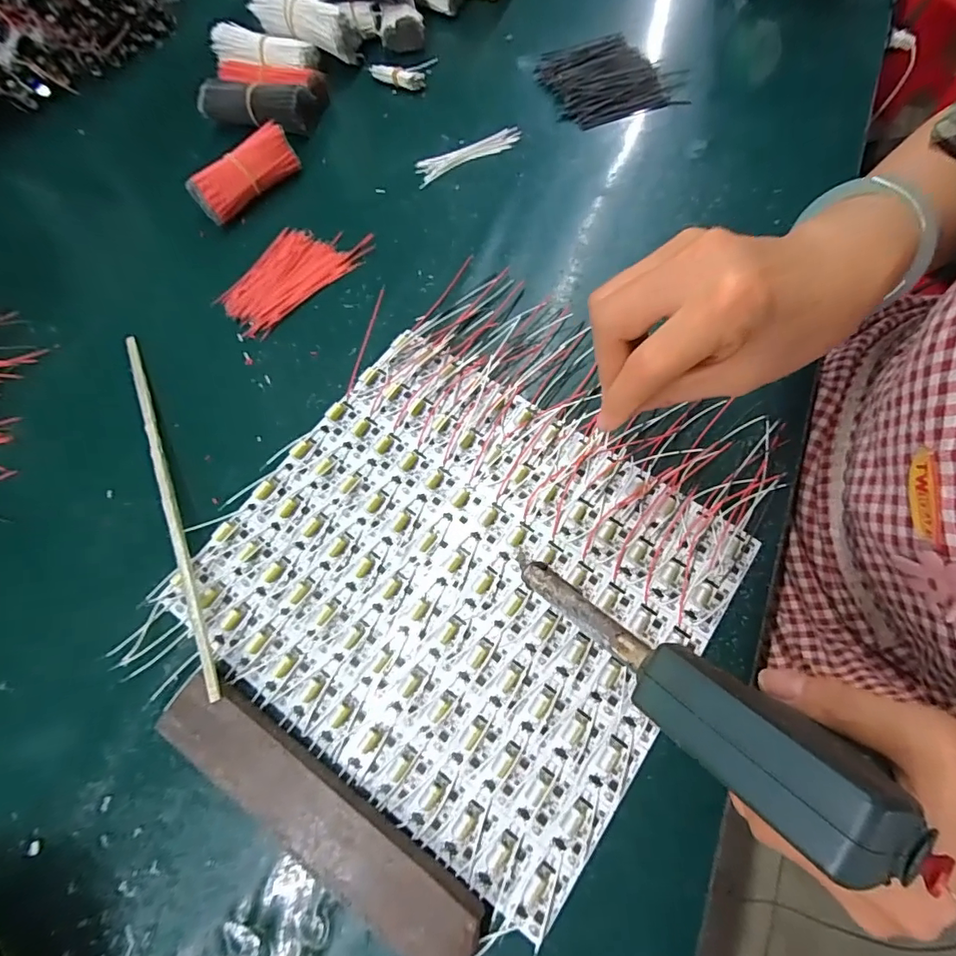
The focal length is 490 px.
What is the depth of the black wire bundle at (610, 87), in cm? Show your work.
Edge pixels: (555, 106), (686, 71)
Physical size ~ 12.5 cm
Apparent size = sqrt((686 - 555)**2 + (106 - 71)**2) = 136 px
Depth = focal length * physical size / apparent size = 490 * 12.5 / 136 = 45.0 cm
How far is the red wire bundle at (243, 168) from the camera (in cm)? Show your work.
Edge pixels: (199, 207), (289, 142)
Physical size ~ 9.2 cm
Apparent size = sqrt((289 - 199)**2 + (207 - 142)**2) = 111 px
Depth = focal length * physical size / apparent size = 490 * 9.2 / 111 = 40.6 cm
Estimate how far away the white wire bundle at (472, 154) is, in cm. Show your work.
Edge pixels: (418, 175), (519, 130)
Physical size ~ 9.8 cm
Apparent size = sqrt((519 - 418)**2 + (175 - 130)**2) = 111 px
Depth = focal length * physical size / apparent size = 490 * 9.8 / 111 = 43.3 cm
